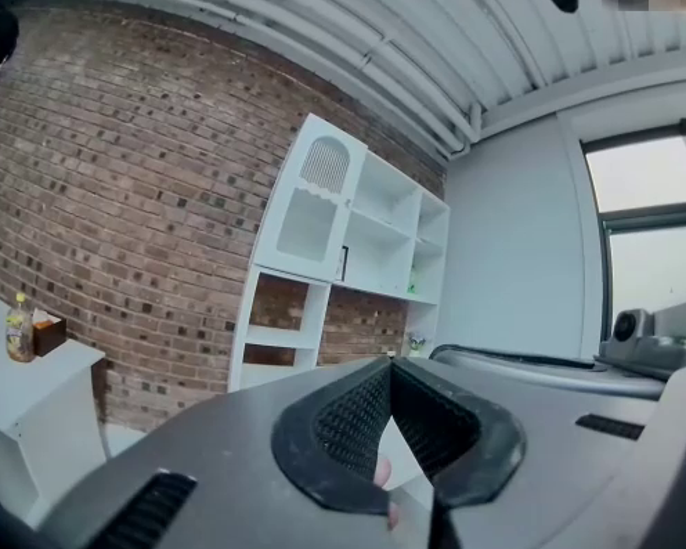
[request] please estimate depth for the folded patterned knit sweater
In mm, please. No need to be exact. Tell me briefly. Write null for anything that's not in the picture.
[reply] null
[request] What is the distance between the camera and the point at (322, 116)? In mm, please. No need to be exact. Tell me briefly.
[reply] The point at (322, 116) sits about 1097 millimetres away.
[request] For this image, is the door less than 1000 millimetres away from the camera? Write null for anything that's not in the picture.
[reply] Yes.
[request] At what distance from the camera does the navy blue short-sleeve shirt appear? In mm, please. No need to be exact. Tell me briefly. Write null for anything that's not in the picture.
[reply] null
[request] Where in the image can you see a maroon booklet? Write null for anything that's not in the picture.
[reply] null
